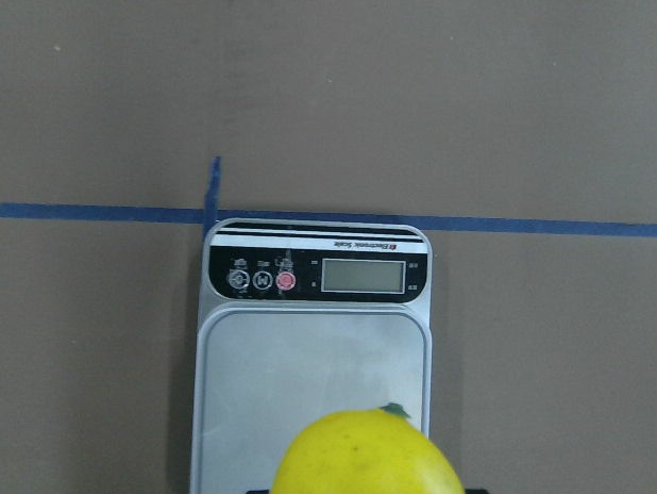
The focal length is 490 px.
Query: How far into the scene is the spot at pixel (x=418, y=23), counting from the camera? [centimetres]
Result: Roughly 35.4 centimeters from the viewpoint.
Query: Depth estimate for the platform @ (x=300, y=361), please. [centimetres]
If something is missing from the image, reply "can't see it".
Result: Approximately 31.2 centimeters.
